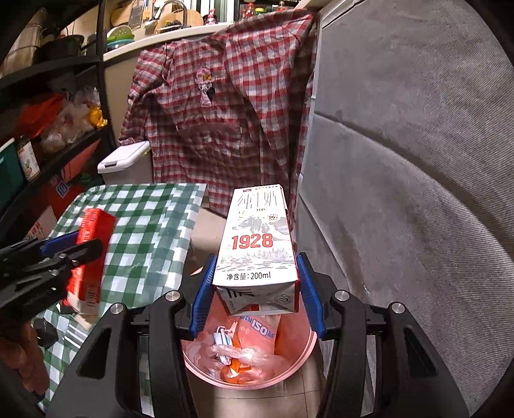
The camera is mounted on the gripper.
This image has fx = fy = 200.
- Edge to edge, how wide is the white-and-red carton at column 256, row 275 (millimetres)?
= 44
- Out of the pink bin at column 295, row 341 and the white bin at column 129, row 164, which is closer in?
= pink bin
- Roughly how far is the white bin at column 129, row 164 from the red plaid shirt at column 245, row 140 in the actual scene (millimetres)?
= 448
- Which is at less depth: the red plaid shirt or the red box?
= red box
